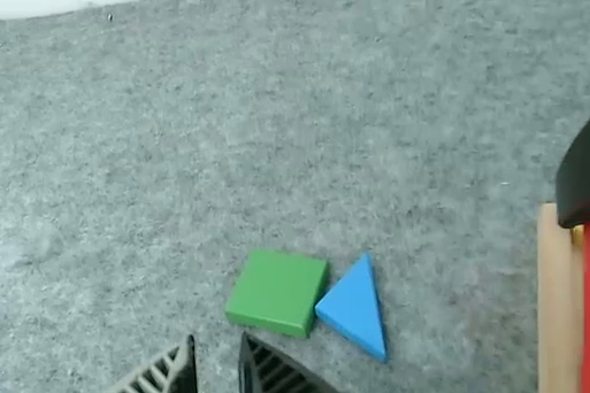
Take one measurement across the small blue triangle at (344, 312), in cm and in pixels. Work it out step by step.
Actual size ≈ 2.2 cm
Endpoints: (319, 317), (380, 306)
Apparent size = √((380 − 319)² + (317 − 306)²) = 62 px
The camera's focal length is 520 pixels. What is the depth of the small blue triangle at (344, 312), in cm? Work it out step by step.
Distance = focal length × actual size ÷ apparent size = 520 × 2.2 ÷ 62 = 18.5 cm
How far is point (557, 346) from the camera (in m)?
0.169
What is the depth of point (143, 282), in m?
0.214
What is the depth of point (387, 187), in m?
0.230
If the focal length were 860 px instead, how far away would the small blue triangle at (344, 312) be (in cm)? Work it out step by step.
Distance = focal length × actual size ÷ apparent size = 860 × 2.2 ÷ 62 = 30.5 cm
